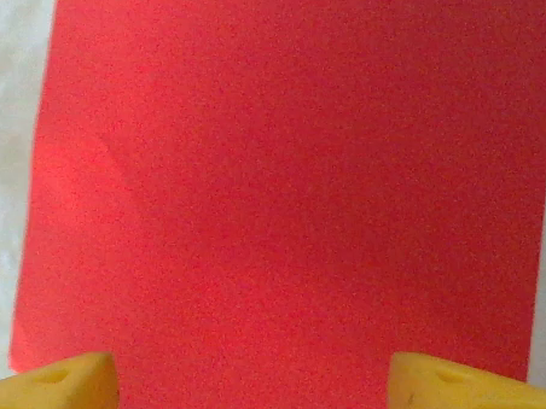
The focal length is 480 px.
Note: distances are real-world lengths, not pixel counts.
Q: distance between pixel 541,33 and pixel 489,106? around 0.018 m
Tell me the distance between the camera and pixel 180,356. around 0.152 m
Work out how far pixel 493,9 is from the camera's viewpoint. around 0.109 m
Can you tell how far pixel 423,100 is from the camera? around 0.116 m
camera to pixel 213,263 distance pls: around 0.147 m
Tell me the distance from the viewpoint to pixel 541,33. around 0.103 m
